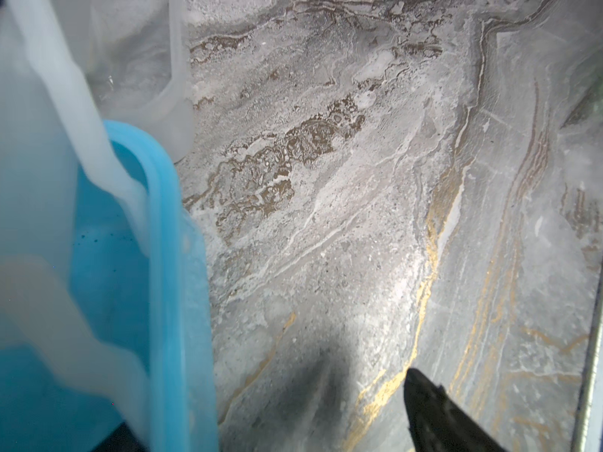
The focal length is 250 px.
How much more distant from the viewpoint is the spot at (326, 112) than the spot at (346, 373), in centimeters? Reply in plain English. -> The spot at (326, 112) is 3.2 cm farther back.
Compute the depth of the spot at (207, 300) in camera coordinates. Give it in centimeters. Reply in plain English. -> Approximately 12.9 cm.
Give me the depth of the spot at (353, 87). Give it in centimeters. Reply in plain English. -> Roughly 16.7 cm from the viewpoint.
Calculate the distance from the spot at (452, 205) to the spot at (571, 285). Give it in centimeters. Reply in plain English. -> Around 7.8 cm.
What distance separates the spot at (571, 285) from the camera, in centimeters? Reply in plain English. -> I'd estimate 14.7 cm.
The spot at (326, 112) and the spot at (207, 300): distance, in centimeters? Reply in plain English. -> Estimated: 12.6 cm.
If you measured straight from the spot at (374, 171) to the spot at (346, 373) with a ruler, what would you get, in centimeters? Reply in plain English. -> I'd say 10.6 cm.
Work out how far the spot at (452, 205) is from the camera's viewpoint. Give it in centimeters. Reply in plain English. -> The depth is 15.2 cm.
